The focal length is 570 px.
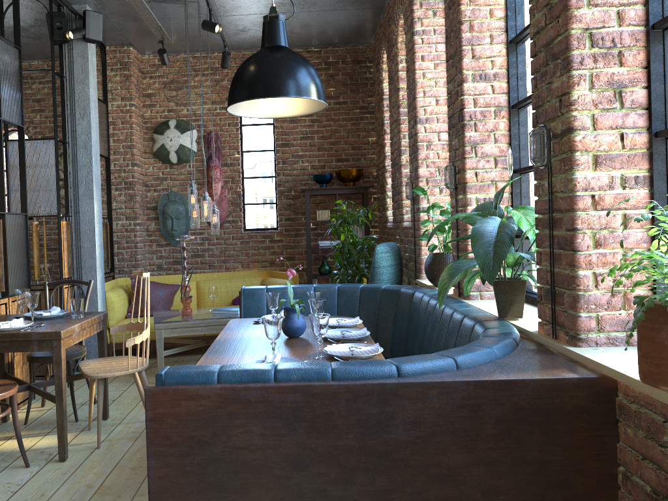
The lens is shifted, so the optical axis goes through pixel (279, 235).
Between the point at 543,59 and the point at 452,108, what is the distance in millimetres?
1223

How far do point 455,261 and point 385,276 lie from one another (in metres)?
1.87

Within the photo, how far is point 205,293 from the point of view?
6.30 metres

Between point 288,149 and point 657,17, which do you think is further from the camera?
point 288,149

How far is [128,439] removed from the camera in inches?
137

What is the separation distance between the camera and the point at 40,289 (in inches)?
196

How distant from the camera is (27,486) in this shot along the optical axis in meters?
2.87

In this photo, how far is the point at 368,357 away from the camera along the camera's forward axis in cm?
248

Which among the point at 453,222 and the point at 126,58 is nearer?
the point at 453,222

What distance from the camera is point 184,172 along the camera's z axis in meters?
6.69

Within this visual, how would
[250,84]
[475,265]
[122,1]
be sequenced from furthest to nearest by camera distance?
[122,1], [250,84], [475,265]

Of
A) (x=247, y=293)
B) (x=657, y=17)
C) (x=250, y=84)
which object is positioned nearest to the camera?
(x=657, y=17)

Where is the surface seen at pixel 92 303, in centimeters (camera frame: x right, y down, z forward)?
(-170, 62, 522)

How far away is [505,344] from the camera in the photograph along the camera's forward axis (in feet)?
6.45

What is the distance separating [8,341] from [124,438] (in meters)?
0.91

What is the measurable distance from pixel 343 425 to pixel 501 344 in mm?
663

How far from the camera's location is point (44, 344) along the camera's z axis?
3.15 metres

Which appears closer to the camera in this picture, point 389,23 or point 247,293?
point 247,293

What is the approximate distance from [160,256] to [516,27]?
4.72m

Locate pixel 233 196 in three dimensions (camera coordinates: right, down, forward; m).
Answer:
(-0.53, -0.46, 6.68)

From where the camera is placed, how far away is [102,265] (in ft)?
17.6

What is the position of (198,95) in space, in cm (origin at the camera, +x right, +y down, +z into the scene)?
(-94, -163, 668)

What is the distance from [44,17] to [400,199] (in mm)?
3760
